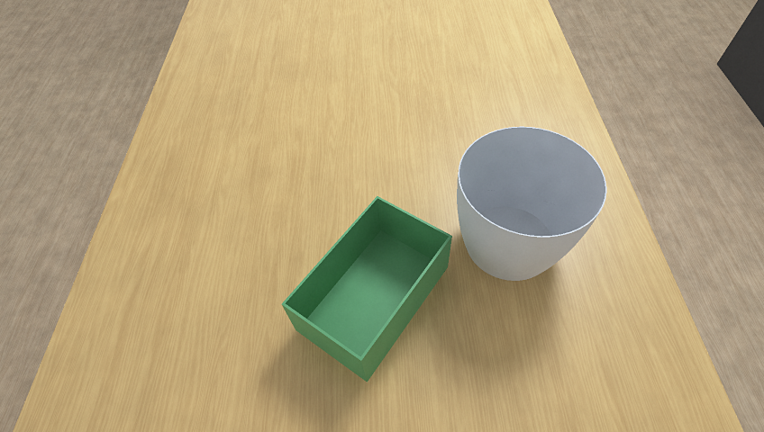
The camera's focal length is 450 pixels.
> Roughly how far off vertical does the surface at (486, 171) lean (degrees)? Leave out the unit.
9
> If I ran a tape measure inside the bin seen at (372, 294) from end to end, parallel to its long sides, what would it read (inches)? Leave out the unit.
6
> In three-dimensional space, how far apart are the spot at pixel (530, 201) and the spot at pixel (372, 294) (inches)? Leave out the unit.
8
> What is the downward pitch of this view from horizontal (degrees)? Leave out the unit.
54
